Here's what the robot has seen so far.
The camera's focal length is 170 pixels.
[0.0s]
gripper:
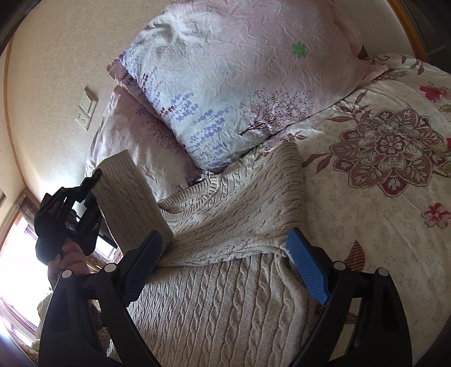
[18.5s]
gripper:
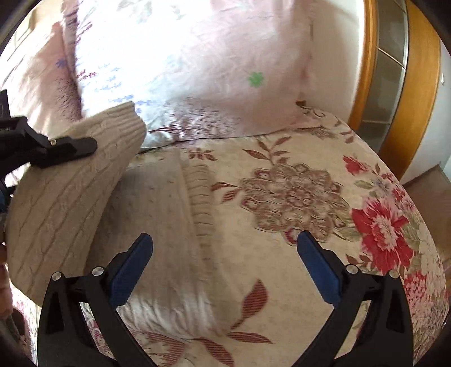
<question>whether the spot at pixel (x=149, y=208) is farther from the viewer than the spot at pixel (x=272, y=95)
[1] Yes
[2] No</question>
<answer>2</answer>
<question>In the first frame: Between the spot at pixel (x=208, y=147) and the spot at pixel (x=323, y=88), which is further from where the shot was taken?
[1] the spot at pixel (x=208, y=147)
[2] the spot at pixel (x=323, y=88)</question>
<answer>1</answer>
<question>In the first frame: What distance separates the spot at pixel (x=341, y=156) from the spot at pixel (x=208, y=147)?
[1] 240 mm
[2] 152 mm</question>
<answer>1</answer>
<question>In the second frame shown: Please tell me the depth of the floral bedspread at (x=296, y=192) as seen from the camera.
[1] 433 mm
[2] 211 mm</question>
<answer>2</answer>
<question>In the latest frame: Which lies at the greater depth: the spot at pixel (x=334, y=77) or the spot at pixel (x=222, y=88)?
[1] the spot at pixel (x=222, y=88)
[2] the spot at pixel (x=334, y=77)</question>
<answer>2</answer>
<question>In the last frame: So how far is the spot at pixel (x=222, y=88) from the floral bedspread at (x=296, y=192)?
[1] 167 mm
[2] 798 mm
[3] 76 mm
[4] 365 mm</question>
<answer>1</answer>
